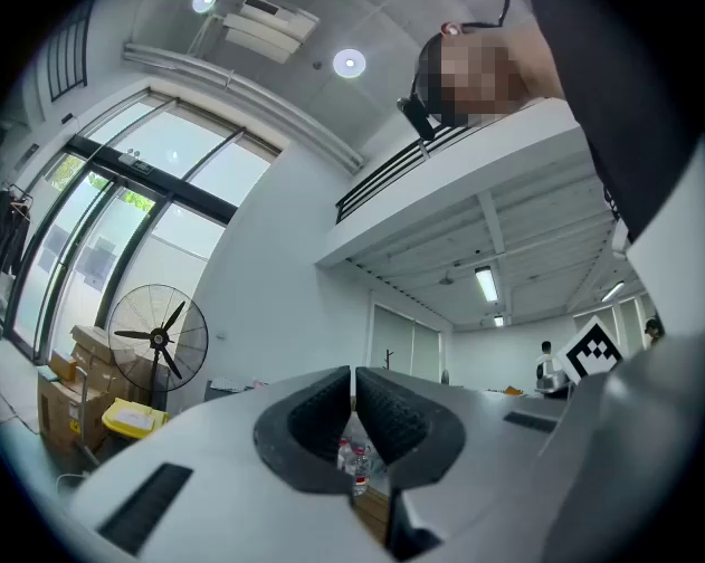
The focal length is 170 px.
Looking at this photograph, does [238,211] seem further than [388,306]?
No

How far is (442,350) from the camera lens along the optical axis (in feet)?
16.86

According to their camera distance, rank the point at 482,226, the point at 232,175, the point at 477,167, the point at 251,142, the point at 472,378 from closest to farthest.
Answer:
1. the point at 477,167
2. the point at 482,226
3. the point at 232,175
4. the point at 251,142
5. the point at 472,378

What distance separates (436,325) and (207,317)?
220.30 inches

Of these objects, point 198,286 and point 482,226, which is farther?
point 482,226

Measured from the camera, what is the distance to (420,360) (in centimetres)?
426.2

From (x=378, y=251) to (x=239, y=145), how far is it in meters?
3.79

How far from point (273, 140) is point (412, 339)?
6102 mm

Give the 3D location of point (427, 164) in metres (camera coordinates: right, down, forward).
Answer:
(0.745, -1.166, 1.398)

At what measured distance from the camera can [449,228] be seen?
2006mm

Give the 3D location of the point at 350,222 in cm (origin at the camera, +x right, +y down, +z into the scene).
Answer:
(-3.0, -77.8, 215.6)

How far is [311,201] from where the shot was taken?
2986 millimetres

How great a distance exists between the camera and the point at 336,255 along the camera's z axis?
7.684ft

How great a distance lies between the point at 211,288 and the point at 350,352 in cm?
220.9

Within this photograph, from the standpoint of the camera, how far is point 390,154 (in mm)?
2986

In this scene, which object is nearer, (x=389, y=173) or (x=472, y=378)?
(x=389, y=173)

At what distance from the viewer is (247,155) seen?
274.4 cm

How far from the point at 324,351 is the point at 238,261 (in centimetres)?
173.1

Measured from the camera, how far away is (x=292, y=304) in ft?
7.44

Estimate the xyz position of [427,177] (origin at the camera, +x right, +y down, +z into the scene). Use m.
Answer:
(0.699, -0.979, 1.350)

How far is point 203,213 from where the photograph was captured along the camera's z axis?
1998 millimetres

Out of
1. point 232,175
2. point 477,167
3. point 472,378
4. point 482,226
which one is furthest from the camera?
point 472,378

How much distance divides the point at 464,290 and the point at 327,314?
2.95m
